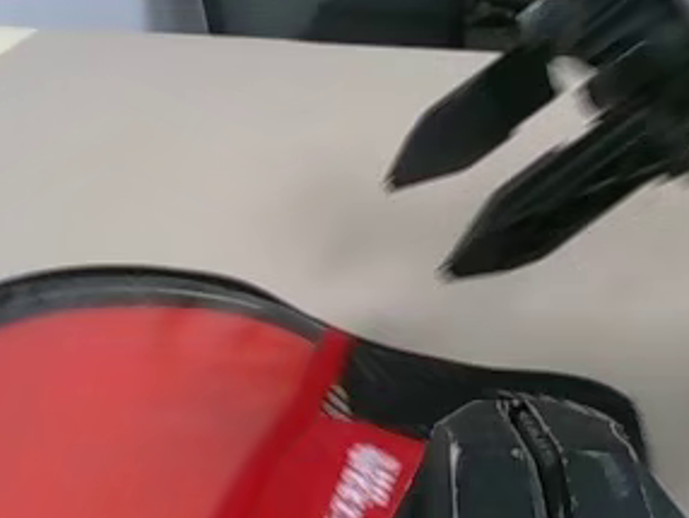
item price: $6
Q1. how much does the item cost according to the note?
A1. it costs $6.

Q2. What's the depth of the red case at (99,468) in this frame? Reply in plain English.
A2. Depth: 324 millimeters.

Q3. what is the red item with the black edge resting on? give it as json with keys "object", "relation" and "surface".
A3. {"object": "red item with black edge", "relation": "on", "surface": "pale flat surface"}

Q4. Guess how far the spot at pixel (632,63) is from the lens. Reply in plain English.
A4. It's 280 millimeters away.

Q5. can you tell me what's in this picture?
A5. it's a blurry close-up of a red item with a black edge and some white lettering on a pale surface, with dark pointed gripper fingers at the upper right and another dark, worn-looking piece at the bottom right.

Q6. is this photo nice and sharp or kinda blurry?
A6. it's kinda blurry, with soft edges and smeared details.

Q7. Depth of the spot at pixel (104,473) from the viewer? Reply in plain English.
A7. The spot at pixel (104,473) sits about 321 millimeters away.

